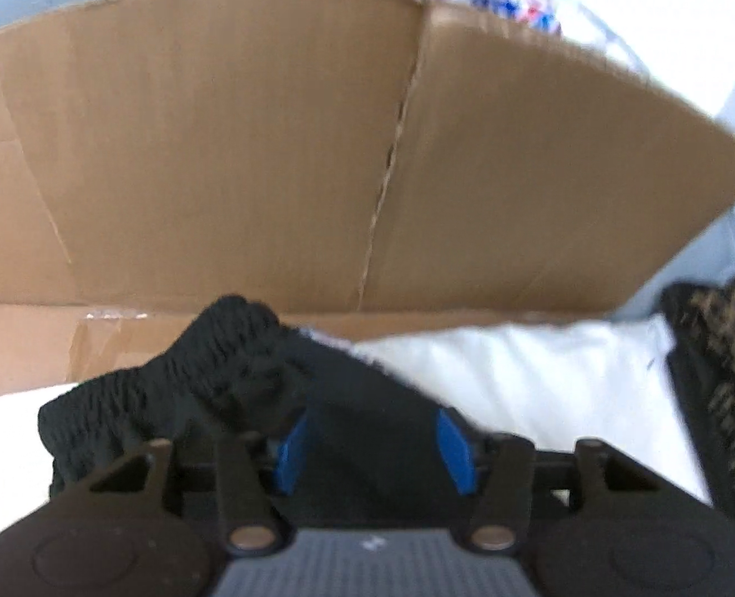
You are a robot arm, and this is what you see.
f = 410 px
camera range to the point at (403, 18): 13.3 centimeters
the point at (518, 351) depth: 25.9 centimeters
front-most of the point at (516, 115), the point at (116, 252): the point at (516, 115)
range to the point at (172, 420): 17.3 centimeters
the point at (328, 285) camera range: 27.5 centimeters
